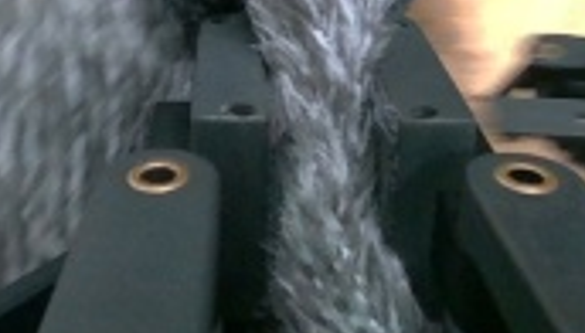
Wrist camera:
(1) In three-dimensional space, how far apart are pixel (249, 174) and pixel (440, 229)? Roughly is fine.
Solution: Approx. 2 cm.
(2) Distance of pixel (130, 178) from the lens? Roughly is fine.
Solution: Approx. 8 cm.
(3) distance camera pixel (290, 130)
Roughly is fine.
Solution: Approx. 9 cm.
